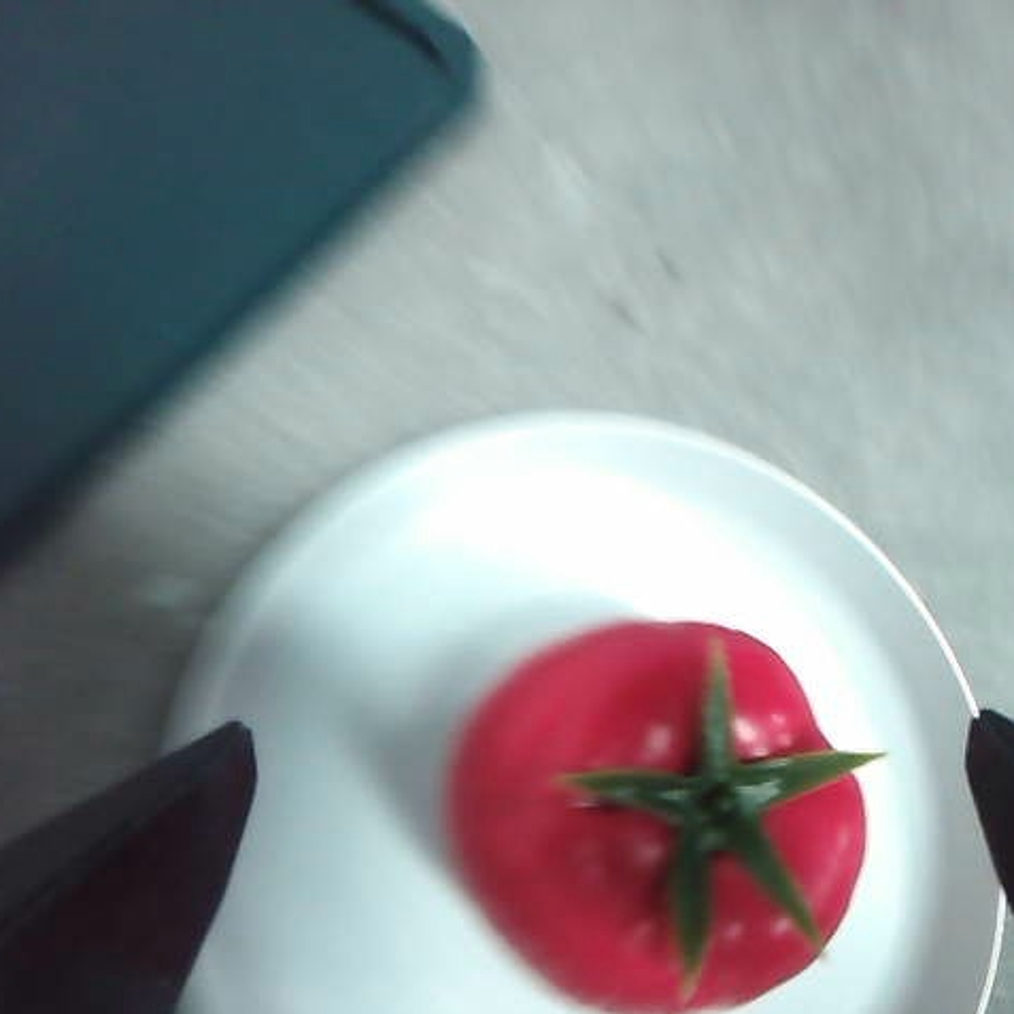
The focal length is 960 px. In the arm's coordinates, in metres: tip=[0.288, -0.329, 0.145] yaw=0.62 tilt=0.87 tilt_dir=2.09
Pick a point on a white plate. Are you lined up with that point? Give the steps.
White plate: pixel (511, 532)
Spot straight below the gripper: (592, 817)
Offset right in the image ≈ -0.017 m
Offset up in the image ≈ 0.085 m
Image right, in the arm's axes = (cos(yaw), sin(yaw)) = (cos(0.62), sin(0.62)) = (0.814, 0.581)
Image up, in the arm's axes = (-sin(yaw), cos(yaw)) = (-0.581, 0.814)
Move = offset right × image right + offset up × image up = -0.017 × (0.814, 0.581) + 0.085 × (-0.581, 0.814) = (-0.063, 0.059) m
Target = tip + move = (0.288, -0.329) + (-0.063, 0.059) = (0.225, -0.270) m
Length of the move = √((-0.063)² + 0.059²) = 0.086 m
Lined up (within 0.02 m)? 0.086 ≥ 0.02, so no
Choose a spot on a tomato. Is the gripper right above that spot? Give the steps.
Tomato: pixel (657, 813)
Spot straight below the gripper: (592, 817)
Offset right in the image ≈ 0.012 m
Offset up in the image ≈ 0.001 m
Image right, in the arm's axes = (cos(yaw), sin(yaw)) = (cos(0.62), sin(0.62)) = (0.814, 0.581)
Image up, in the arm's axes = (-sin(yaw), cos(yaw)) = (-0.581, 0.814)
Move = offset right × image right + offset up × image up = 0.012 × (0.814, 0.581) + 0.001 × (-0.581, 0.814) = (0.009, 0.008) m
Target = tip + move = (0.288, -0.329) + (0.009, 0.008) = (0.297, -0.321) m
Length of the move = √(0.009² + 0.008²) = 0.012 m
Lined up (within 0.02 m)? 0.012 < 0.02, so yes
